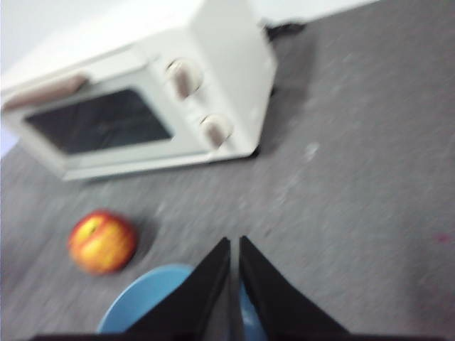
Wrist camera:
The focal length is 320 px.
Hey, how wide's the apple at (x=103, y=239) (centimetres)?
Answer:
Close to 7.6 cm.
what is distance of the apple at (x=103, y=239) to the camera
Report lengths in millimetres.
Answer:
That's 362 mm.
